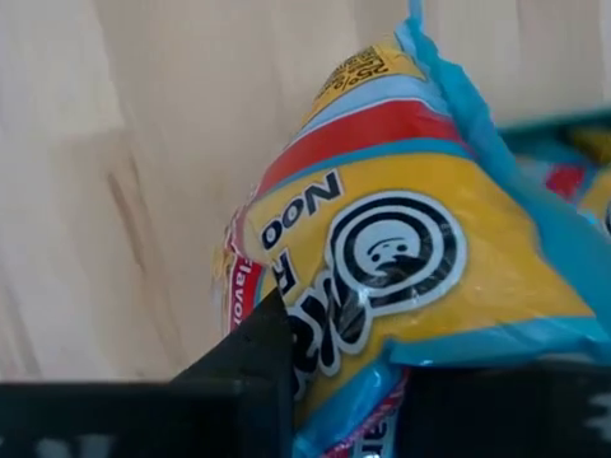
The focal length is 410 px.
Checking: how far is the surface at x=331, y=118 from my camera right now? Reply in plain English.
Depth: 9.9 cm.

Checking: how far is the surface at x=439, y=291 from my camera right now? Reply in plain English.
Depth: 6.6 cm.

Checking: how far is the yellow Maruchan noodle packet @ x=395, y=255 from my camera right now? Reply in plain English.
Depth: 7.1 cm.

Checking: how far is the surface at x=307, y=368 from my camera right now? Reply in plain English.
Depth: 7.8 cm.

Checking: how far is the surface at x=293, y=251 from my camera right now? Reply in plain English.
Depth: 8.7 cm.

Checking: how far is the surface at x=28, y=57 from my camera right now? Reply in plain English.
Depth: 22.9 cm.

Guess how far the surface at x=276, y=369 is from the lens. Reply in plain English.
That's 6.1 cm.

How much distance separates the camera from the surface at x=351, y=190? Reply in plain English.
Somewhere near 8.3 cm.

